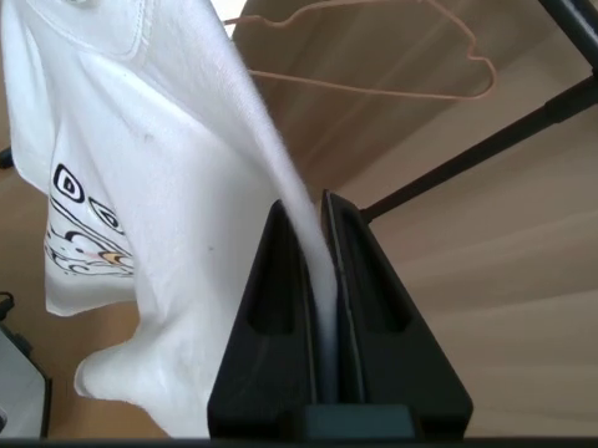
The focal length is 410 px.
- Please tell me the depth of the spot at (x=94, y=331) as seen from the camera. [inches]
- 44.2 inches
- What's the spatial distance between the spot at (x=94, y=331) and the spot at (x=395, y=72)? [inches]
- 40.9 inches
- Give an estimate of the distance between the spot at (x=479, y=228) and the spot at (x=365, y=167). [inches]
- 9.6 inches
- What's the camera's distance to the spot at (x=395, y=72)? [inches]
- 25.9 inches
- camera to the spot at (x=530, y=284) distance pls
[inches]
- 29.8 inches
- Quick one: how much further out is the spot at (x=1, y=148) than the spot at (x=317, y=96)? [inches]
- 12.1 inches
